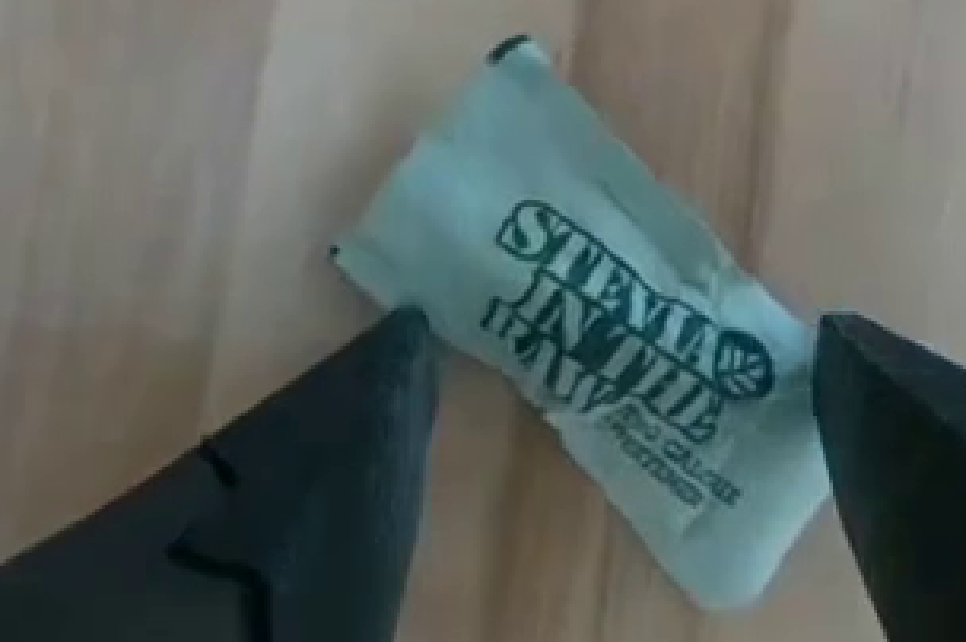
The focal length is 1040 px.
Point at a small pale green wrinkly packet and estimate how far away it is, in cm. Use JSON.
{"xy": [570, 274], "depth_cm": 10.7}
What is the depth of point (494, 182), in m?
0.107
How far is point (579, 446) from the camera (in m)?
0.108
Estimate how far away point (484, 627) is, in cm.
10.7
